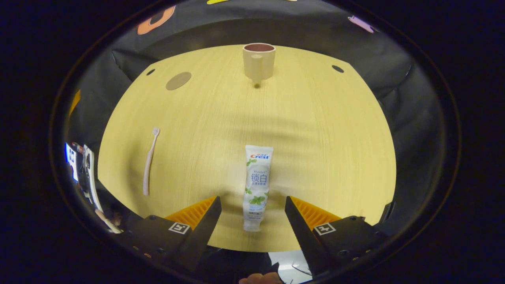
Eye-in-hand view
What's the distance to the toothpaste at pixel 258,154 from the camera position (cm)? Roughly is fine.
20 centimeters.

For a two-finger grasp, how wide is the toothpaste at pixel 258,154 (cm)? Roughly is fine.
3 centimeters.

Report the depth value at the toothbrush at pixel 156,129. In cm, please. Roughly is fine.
23 centimeters.

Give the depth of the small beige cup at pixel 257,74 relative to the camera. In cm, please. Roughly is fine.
22 centimeters.

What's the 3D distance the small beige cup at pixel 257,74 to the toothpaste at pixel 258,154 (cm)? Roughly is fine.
18 centimeters.

